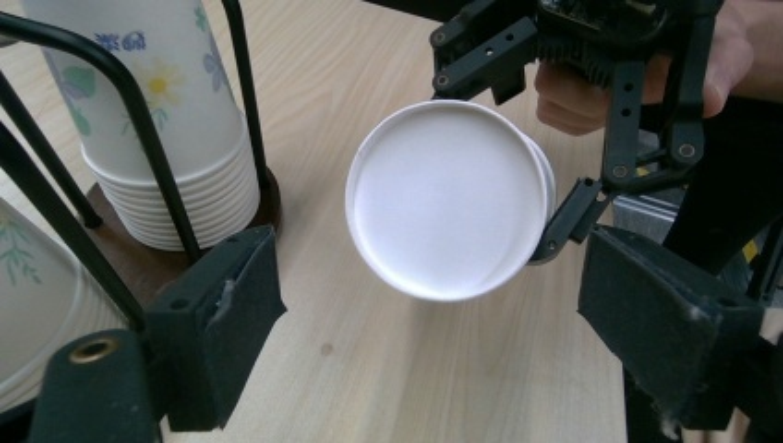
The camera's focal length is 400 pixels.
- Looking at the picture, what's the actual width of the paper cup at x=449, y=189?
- My estimate is 0.053 m.
